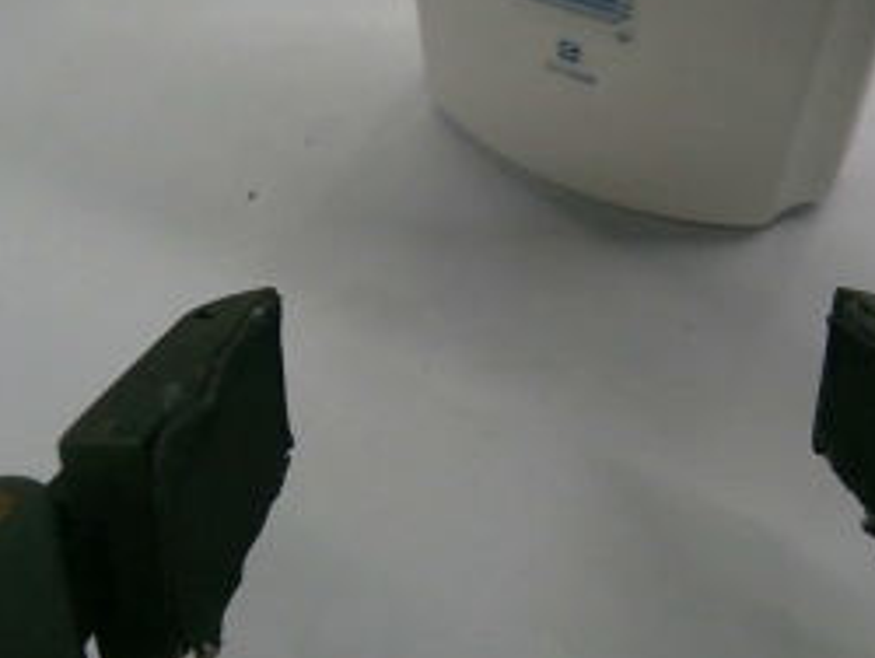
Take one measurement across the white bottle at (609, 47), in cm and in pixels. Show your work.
True size: about 9.1 cm
Endpoints: (425, 47), (873, 47)
Apparent size = 873 - 425 = 448 px
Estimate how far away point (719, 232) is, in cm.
16.6
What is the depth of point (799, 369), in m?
0.15
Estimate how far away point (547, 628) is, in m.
0.13
